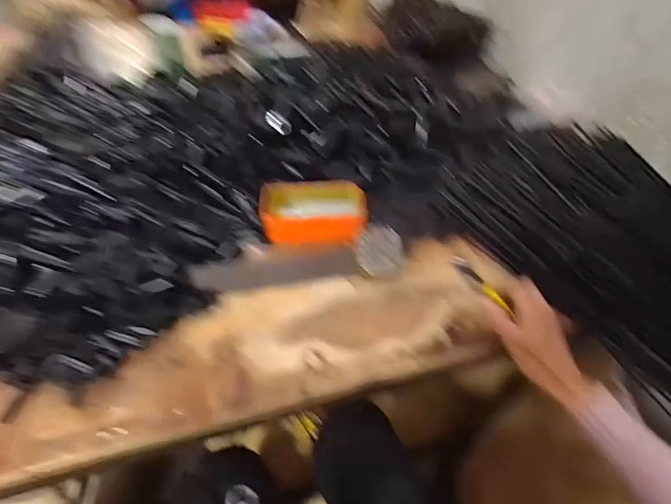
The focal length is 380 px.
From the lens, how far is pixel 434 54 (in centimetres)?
93.0

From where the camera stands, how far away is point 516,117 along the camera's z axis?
28.12 inches

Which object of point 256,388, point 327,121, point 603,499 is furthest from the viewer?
point 327,121

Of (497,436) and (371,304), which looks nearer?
(371,304)

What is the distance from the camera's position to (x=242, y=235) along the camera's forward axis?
1.904 feet

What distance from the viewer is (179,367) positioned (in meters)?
0.46

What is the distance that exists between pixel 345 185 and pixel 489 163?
0.25m

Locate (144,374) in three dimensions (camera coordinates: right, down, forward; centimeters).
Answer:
(-20.8, 13.6, 45.0)

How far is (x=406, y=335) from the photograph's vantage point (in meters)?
0.48

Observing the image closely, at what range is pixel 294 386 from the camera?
43.5 cm

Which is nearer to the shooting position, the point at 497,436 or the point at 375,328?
the point at 375,328

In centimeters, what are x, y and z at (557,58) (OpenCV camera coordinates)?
(44.1, -38.3, 71.0)

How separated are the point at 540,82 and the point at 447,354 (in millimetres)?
629

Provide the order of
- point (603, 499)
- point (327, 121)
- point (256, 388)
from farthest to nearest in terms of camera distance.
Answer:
point (327, 121), point (603, 499), point (256, 388)

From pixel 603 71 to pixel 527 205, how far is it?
306mm

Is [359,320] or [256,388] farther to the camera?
[359,320]

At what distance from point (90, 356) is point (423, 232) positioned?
0.45 m

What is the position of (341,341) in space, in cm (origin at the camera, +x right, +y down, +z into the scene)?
(1.0, 11.1, 47.4)

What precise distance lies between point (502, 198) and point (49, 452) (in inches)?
24.58

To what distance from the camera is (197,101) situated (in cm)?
67.6

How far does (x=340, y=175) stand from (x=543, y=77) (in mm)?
489

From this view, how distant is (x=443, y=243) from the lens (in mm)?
562

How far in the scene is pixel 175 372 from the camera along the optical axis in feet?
1.48
